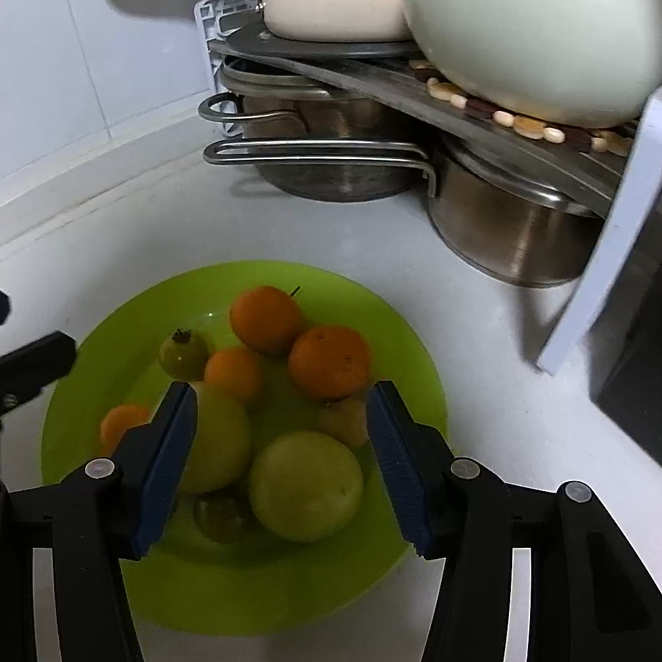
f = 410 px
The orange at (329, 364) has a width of 4.0 cm.
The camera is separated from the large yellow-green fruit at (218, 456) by 15.3 cm.
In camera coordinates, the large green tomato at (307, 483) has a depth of 14.1 cm.
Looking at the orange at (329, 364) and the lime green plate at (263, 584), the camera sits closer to the lime green plate.
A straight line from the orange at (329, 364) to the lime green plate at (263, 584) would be 10.8 cm long.
